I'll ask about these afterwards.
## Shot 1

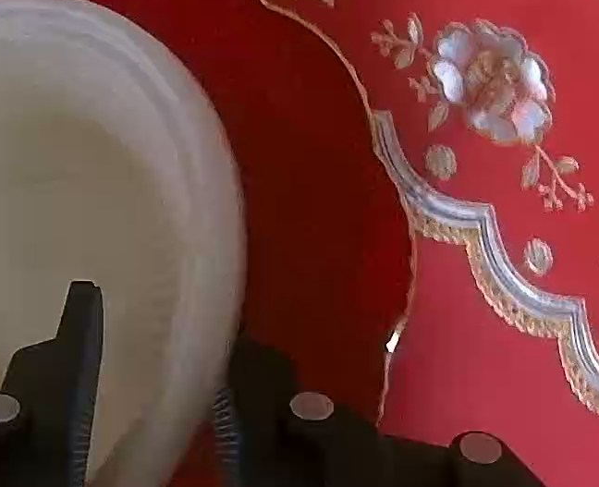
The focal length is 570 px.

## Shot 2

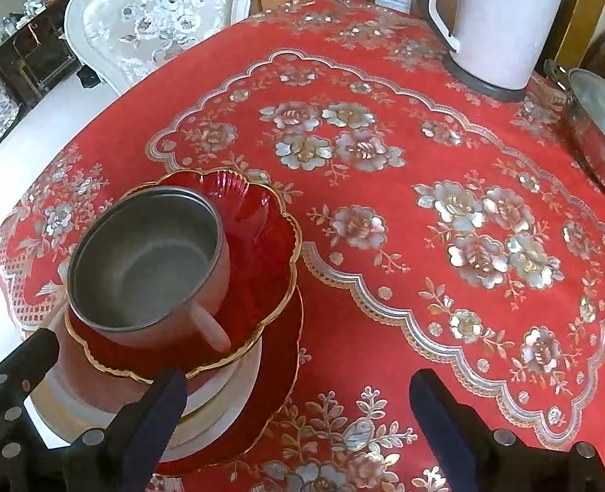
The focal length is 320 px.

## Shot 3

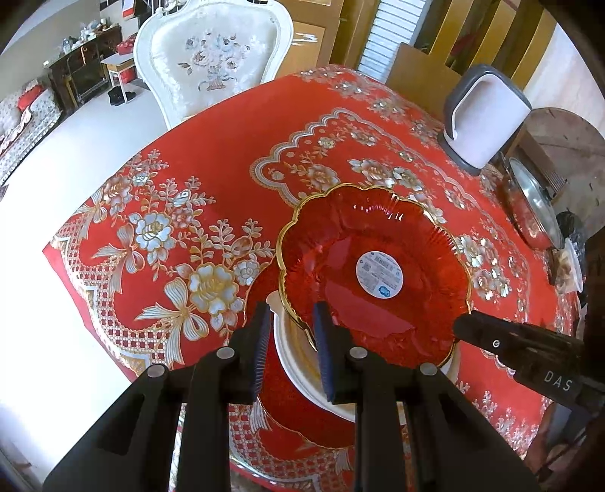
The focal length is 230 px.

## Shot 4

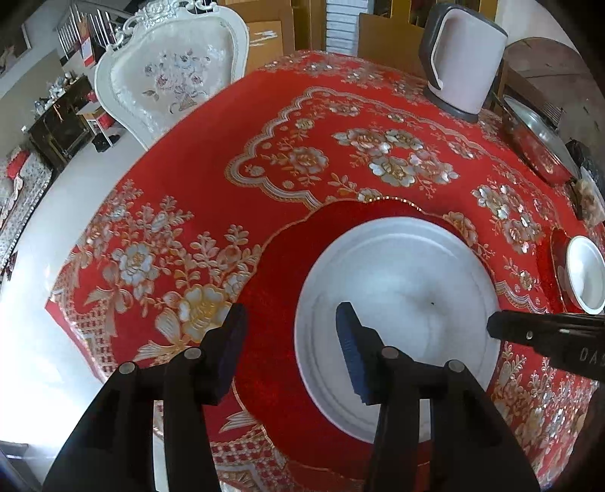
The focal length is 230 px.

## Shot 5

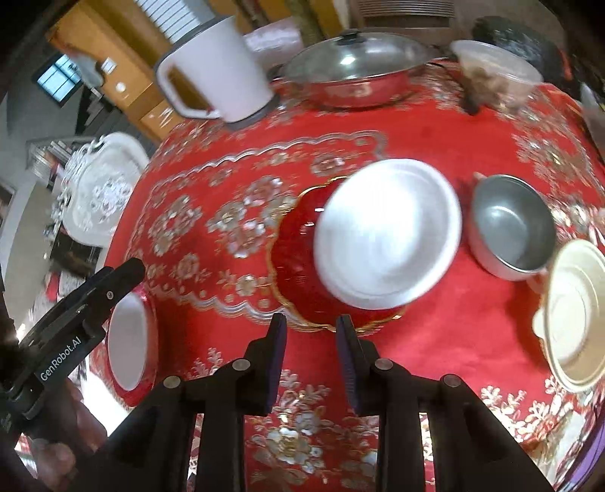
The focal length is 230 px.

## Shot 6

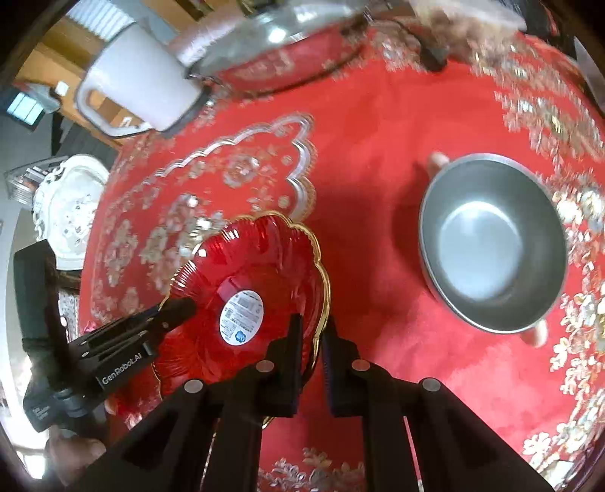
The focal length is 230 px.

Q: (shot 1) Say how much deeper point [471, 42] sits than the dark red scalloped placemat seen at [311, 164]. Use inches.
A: 2.0 inches
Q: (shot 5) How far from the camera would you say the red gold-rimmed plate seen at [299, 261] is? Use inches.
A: 9.2 inches
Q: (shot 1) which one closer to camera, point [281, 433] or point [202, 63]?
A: Point [281, 433]
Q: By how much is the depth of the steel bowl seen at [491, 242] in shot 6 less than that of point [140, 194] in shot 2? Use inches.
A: 2.7 inches
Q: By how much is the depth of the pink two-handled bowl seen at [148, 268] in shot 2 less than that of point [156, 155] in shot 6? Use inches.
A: 5.7 inches
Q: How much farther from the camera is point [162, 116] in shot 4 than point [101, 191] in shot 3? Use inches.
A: 12.4 inches
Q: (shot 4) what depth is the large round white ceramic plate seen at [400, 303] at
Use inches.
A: 6.1 inches
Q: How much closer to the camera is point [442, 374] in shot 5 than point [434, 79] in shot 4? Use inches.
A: 4.8 inches
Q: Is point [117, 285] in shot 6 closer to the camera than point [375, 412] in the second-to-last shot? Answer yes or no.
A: No
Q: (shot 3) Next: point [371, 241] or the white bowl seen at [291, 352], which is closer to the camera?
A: The white bowl seen at [291, 352]
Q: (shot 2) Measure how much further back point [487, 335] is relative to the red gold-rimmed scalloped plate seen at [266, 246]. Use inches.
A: 1.4 inches
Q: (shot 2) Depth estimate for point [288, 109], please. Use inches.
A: 14.2 inches
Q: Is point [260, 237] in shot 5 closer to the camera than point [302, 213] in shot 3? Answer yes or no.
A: No
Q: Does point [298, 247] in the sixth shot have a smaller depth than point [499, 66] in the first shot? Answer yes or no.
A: Yes
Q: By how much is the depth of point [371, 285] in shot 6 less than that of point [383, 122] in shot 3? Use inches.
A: 9.8 inches
